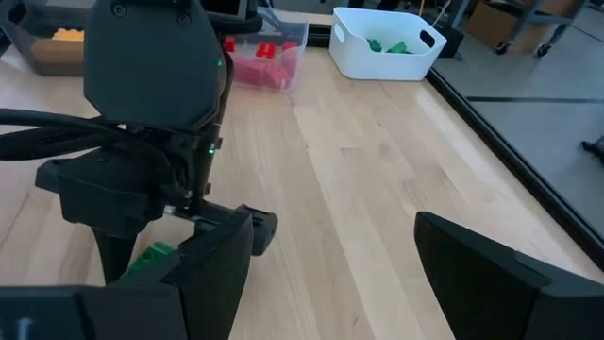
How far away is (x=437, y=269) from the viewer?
9.1cm

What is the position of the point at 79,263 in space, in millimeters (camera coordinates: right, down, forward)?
(-188, 77, 255)

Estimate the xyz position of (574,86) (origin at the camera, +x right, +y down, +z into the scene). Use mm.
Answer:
(2462, -783, 2761)

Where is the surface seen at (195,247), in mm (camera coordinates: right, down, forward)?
(-27, 19, 77)

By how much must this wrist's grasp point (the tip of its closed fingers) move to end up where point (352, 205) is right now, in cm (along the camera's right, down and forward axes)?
(4.5, 1.9, 23.7)

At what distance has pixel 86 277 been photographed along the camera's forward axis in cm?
24.9

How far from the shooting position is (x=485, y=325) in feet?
0.233

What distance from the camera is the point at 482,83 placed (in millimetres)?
2500

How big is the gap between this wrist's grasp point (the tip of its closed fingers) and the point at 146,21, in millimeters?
117

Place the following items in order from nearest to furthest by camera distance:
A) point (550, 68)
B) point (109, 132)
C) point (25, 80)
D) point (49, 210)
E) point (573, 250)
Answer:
point (109, 132), point (49, 210), point (573, 250), point (25, 80), point (550, 68)

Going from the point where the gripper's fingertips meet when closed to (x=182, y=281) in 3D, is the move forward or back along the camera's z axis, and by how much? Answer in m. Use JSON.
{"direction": "back", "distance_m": 0.049}

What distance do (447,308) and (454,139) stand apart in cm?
43.8

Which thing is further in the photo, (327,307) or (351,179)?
(351,179)

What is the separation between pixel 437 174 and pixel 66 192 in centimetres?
39.2

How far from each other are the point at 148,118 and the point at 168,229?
0.181 metres

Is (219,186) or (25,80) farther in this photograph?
(25,80)

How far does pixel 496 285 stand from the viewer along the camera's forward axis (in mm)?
67

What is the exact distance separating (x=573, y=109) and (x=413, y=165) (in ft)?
9.587

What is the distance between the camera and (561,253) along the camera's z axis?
1.136 ft

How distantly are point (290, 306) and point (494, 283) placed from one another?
0.217 m

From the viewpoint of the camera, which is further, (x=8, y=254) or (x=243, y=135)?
(x=243, y=135)

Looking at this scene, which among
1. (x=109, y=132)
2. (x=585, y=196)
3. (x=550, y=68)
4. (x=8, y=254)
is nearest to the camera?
(x=109, y=132)

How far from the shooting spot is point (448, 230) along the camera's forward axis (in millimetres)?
87

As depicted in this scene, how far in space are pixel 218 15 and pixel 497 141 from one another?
445 mm

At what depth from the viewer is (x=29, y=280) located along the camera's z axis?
240mm

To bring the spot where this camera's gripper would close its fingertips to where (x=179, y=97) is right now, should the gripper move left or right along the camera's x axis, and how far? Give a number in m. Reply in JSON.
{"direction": "left", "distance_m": 0.067}

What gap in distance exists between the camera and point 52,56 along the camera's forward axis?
1.328ft
